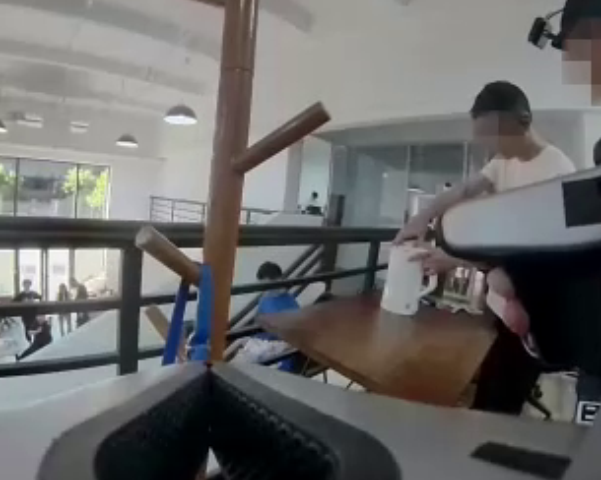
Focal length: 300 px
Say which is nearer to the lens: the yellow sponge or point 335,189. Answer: No yellow sponge in this image.
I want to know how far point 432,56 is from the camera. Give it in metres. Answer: ~3.10 meters.
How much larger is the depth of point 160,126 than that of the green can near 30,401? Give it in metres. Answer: Not in the image.
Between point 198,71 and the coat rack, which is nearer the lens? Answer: The coat rack.
